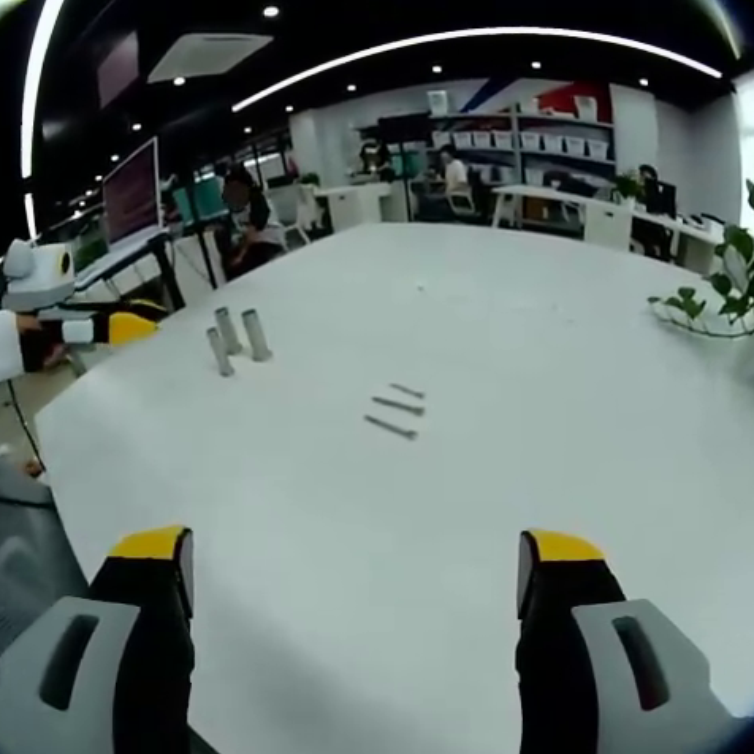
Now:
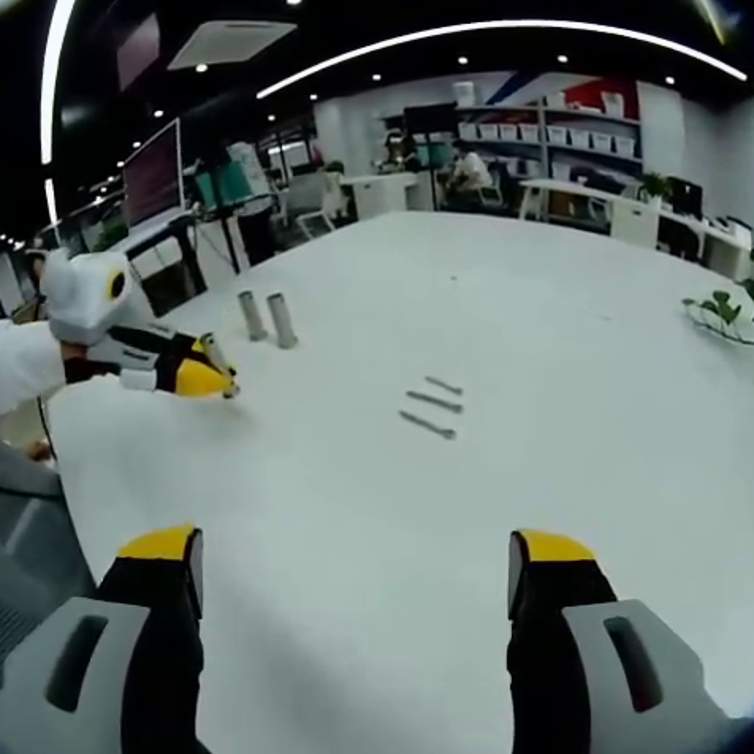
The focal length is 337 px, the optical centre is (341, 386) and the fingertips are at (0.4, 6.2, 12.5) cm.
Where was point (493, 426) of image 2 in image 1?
[456, 429]
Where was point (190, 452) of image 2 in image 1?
[172, 460]
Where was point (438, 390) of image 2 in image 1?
[402, 395]
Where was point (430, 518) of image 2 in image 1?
[395, 515]
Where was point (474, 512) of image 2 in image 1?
[437, 509]
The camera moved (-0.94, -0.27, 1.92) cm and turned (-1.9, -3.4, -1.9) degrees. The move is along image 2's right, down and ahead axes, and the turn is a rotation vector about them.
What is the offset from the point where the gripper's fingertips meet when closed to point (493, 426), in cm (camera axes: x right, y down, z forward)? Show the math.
Match in image 1: (456, 429)
Lens distortion: too large to triangulate
Depth by eye ≈ 24.7 cm
Right of the camera ≈ 12.1 cm
Down from the camera ≈ 3.2 cm
Offset = (right, down, depth) - fingertips = (12.1, 3.2, 24.7) - (0.4, 6.2, 12.5) = (11.7, -3.0, 12.2) cm
Between the fingers? no
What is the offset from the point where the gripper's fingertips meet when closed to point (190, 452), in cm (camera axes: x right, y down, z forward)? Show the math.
Match in image 1: (172, 460)
Lens distortion: too large to triangulate
Depth by eye ≈ 28.4 cm
Right of the camera ≈ -13.8 cm
Down from the camera ≈ 6.0 cm
Offset = (right, down, depth) - fingertips = (-13.8, 6.0, 28.4) - (0.4, 6.2, 12.5) = (-14.2, -0.2, 15.9) cm
Between the fingers? no
